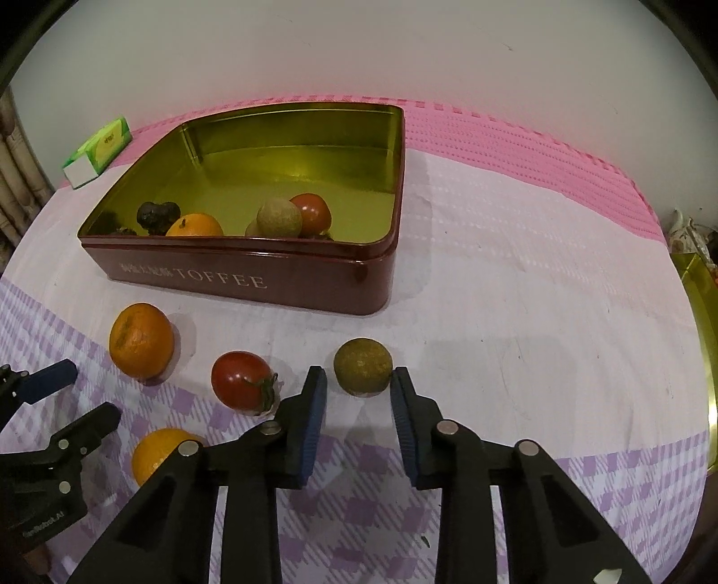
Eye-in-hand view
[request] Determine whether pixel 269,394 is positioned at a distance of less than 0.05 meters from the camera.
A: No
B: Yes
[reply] A
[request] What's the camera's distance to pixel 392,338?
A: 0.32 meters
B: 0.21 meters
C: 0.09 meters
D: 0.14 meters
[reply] D
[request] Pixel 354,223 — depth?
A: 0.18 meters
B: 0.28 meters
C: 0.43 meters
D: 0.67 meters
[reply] A
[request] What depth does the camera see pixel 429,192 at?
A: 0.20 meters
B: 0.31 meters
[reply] A
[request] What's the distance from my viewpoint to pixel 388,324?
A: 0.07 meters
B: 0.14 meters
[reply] B
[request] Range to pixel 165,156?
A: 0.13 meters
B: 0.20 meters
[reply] B
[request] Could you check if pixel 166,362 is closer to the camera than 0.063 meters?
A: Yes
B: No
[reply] B
